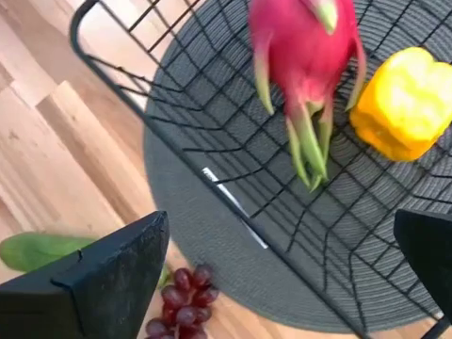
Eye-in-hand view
### Does a rightward nudge carry the pink dragon fruit at [306, 47] toward the centre or away from the centre of the image?
away from the centre

### When swapping the pink dragon fruit at [306, 47] and the yellow fruit at [410, 98], which object travels toward the right of the frame: the yellow fruit at [410, 98] or the pink dragon fruit at [306, 47]?
the pink dragon fruit

